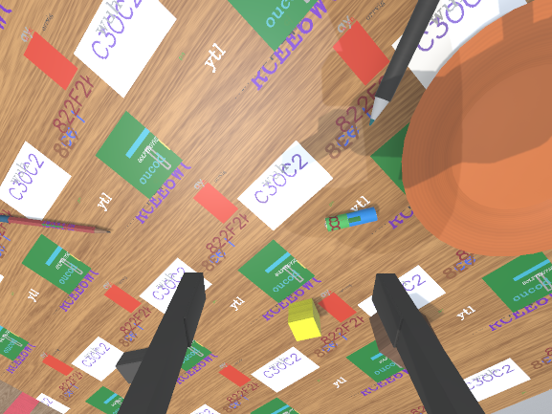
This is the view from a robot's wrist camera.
camera-to-marker seen at (409, 41) distance: 213 mm
the pencil seen at (51, 225) camera distance: 314 mm
farther from lens, the plate seen at (503, 136) or the cube seen at (304, 319): The cube
shallower of the battery seen at (351, 219) and the spot at pixel (449, 71): The spot at pixel (449, 71)
